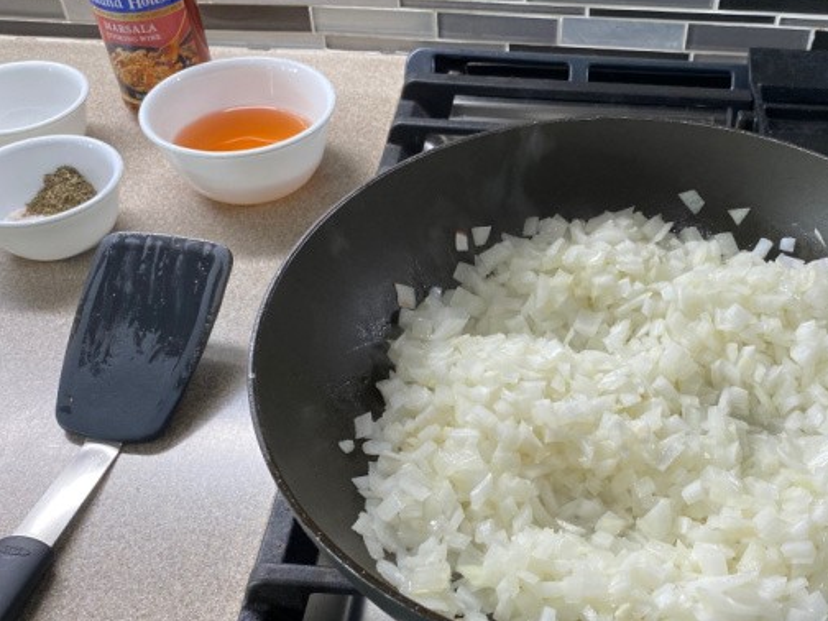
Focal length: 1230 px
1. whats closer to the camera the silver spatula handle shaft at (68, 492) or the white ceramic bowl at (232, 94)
The nearer to the camera, of the silver spatula handle shaft at (68, 492) and the white ceramic bowl at (232, 94), is the silver spatula handle shaft.
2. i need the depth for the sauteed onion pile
The sauteed onion pile appears at a camera distance of 49.9 centimeters.
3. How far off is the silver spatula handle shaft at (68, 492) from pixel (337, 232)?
distance from pixel (337, 232) to the silver spatula handle shaft at (68, 492) is roughly 15.7 centimeters
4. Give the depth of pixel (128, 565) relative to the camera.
The depth of pixel (128, 565) is 50.3 centimeters.
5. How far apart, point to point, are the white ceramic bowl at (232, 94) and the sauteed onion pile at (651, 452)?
The vector from the white ceramic bowl at (232, 94) to the sauteed onion pile at (651, 452) has a length of 34.0 centimeters.
